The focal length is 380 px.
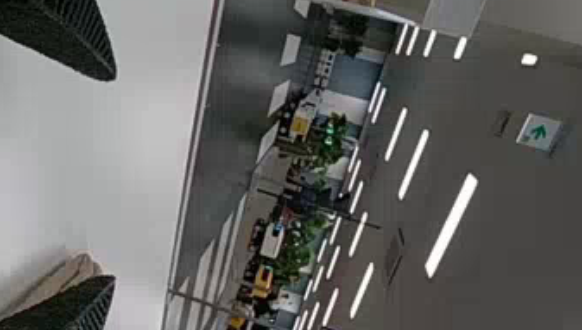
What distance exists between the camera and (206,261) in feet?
15.746

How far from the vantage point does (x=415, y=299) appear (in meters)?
4.664

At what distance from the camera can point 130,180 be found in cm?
43.6

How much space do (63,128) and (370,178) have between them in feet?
30.066

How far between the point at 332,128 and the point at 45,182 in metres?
9.130

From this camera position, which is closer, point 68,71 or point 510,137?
point 68,71

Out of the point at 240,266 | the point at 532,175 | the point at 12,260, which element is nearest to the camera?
the point at 12,260

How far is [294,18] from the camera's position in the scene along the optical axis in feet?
20.887

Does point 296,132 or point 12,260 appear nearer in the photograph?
point 12,260

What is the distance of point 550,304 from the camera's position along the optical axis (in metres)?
2.530

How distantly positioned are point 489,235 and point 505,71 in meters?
1.845

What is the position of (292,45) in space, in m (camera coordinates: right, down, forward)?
(0.019, -2.211, 7.041)

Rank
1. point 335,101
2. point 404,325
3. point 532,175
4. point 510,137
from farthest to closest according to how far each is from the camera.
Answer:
1. point 335,101
2. point 404,325
3. point 510,137
4. point 532,175

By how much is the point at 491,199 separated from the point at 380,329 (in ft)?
9.241

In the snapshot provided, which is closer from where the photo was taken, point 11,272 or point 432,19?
point 11,272

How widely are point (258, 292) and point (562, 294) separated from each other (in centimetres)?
657.5

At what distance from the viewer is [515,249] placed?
3056 millimetres

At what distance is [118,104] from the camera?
0.368 m

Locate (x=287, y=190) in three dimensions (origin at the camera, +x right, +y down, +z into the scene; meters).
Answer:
(-0.095, 0.613, 8.810)

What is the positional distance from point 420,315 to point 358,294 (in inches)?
96.92

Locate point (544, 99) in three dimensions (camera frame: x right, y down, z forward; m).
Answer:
(2.126, -0.549, 3.285)

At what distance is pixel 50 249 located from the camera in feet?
1.053

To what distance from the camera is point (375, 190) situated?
8369mm
